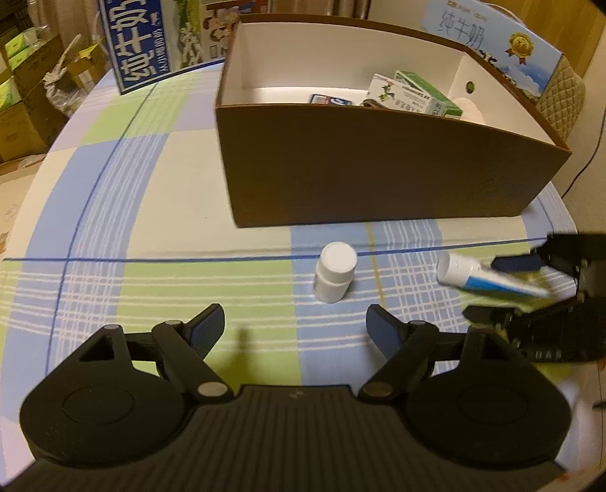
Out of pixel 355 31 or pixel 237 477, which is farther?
pixel 355 31

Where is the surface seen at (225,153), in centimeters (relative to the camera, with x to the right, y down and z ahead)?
(-4.4, -5.4, 16.8)

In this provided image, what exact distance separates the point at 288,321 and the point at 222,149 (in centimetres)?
12.9

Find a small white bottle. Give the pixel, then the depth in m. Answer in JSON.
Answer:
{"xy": [335, 276], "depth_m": 0.182}

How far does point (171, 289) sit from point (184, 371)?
15.7 centimetres

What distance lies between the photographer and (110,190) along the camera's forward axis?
0.253m

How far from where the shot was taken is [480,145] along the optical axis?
174mm

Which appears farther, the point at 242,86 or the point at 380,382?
the point at 242,86

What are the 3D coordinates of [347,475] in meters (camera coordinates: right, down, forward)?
(0.009, 0.041, 0.036)

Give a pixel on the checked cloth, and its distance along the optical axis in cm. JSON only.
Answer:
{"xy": [159, 211], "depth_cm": 24.5}

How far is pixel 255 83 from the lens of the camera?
356 millimetres

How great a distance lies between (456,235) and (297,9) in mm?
1379

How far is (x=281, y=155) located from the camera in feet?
0.570

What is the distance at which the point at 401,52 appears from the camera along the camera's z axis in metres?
0.322

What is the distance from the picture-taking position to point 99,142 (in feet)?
0.961

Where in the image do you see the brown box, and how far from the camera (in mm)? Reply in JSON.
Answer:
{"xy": [378, 170], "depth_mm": 194}

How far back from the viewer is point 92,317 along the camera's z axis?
18.5cm

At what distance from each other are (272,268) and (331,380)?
0.325 feet

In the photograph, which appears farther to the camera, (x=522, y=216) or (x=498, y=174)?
(x=522, y=216)

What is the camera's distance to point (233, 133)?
0.155 meters
